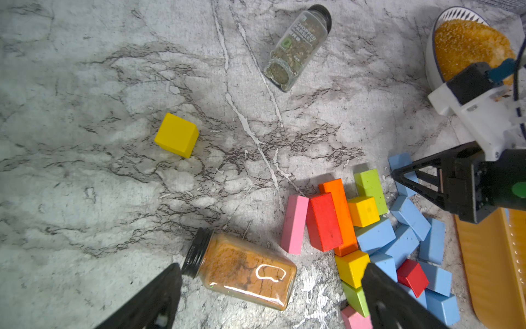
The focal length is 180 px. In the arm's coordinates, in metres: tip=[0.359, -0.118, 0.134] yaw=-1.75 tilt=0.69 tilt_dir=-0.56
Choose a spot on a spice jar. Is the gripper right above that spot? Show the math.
Spice jar: pixel (238, 269)
Going straight down, the gripper lands at: (240, 237)
Error right in the picture ≈ -0.004 m
Error up in the picture ≈ -0.023 m
Picture right, in the arm's axes = (cos(yaw), sin(yaw)) = (cos(-1.75), sin(-1.75)) = (-0.178, -0.984)
Picture up, in the arm's axes = (-sin(yaw), cos(yaw)) = (0.984, -0.178)
Move = error right · picture right + error up · picture up = -0.004 · (-0.178, -0.984) + (-0.023) · (0.984, -0.178) = (-0.022, 0.008) m
Target = tip + move = (0.359, -0.118) + (-0.022, 0.008) = (0.337, -0.110) m
Distance to move = √((-0.022)² + 0.008²) = 0.023 m
Lined up (within 0.02 m)? 0.023 ≥ 0.02, so no
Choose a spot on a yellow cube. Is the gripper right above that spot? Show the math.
Yellow cube: pixel (178, 133)
Going straight down, the gripper lands at: (240, 237)
Error right in the picture ≈ -0.063 m
Error up in the picture ≈ 0.095 m
Picture right, in the arm's axes = (cos(yaw), sin(yaw)) = (cos(-1.75), sin(-1.75)) = (-0.178, -0.984)
Picture up, in the arm's axes = (-sin(yaw), cos(yaw)) = (0.984, -0.178)
Move = error right · picture right + error up · picture up = -0.063 · (-0.178, -0.984) + 0.095 · (0.984, -0.178) = (0.105, 0.045) m
Target = tip + move = (0.359, -0.118) + (0.105, 0.045) = (0.464, -0.073) m
Distance to move = √(0.105² + 0.045²) = 0.114 m
Lined up (within 0.02 m)? 0.114 ≥ 0.02, so no
